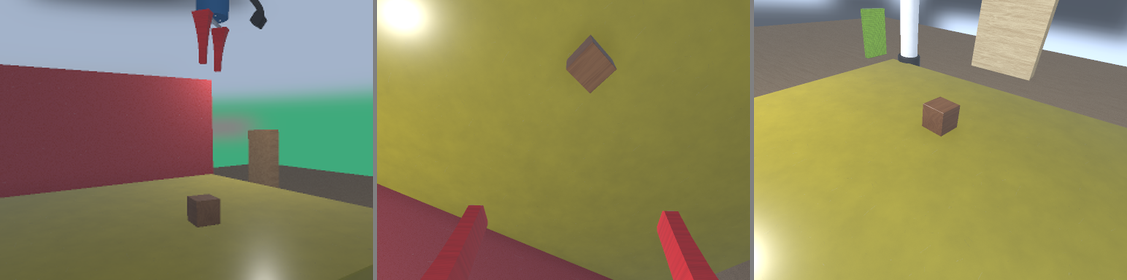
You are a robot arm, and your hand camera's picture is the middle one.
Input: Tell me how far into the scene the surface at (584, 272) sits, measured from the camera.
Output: Looks like 32.1 inches.
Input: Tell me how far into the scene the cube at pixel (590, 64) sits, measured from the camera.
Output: The camera is 14.6 inches from the cube at pixel (590, 64).
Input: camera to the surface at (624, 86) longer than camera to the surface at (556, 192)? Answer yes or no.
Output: no
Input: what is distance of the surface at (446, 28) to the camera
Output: Estimated at 15.9 inches.
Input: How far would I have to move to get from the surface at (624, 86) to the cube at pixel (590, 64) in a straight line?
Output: roughly 4.2 inches
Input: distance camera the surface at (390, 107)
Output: Approximately 19.3 inches.
